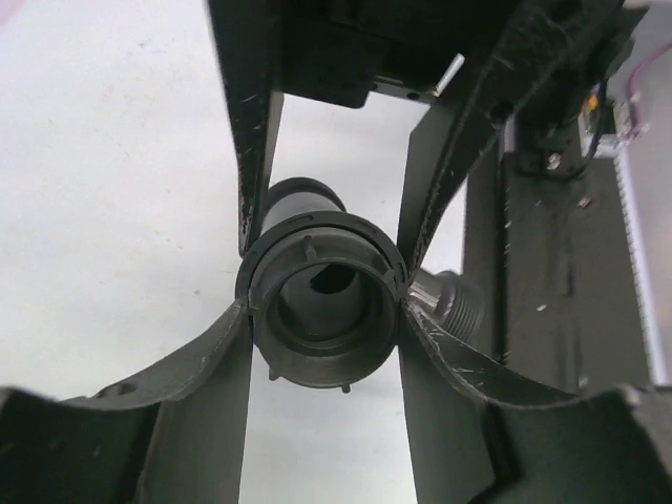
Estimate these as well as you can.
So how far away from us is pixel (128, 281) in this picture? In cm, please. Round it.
41 centimetres from the camera.
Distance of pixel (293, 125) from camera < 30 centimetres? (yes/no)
no
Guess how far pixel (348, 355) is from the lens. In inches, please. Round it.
Roughly 6 inches from the viewpoint.
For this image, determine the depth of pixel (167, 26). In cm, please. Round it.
Its depth is about 63 centimetres.
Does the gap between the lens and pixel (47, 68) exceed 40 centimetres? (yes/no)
yes
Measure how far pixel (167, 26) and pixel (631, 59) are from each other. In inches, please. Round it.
The distance is about 26 inches.
